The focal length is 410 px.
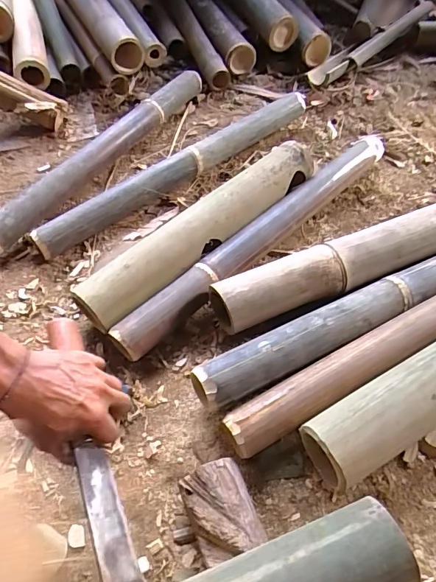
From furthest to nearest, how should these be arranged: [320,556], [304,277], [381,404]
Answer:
[304,277], [381,404], [320,556]

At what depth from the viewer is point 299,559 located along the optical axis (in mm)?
358

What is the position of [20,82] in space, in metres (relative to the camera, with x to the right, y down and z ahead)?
(-0.419, -0.441, 0.875)

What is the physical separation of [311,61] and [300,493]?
104.3cm

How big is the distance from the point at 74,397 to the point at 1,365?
2.61 inches

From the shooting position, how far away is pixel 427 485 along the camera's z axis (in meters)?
0.500

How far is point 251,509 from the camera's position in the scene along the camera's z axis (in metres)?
0.458

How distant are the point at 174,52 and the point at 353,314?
0.871 m

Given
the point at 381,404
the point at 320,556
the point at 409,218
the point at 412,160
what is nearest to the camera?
the point at 320,556

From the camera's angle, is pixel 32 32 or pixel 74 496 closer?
pixel 74 496

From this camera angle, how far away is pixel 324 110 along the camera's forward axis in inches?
40.62

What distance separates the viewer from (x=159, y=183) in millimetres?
785

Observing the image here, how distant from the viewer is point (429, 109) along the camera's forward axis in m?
1.024

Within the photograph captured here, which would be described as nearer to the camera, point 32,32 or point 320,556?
point 320,556

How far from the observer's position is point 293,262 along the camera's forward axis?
60.6 centimetres

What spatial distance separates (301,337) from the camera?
1.808ft

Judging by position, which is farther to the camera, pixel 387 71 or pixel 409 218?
pixel 387 71

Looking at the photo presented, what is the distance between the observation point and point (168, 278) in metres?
0.623

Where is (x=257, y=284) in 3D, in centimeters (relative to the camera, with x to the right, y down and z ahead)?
(5.5, -0.9, 58.0)

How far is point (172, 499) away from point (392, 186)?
0.715 m

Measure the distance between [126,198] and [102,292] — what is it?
0.790ft

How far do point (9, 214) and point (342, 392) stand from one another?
1.967ft

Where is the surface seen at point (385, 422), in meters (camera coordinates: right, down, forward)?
(0.187, 0.147, 0.462)
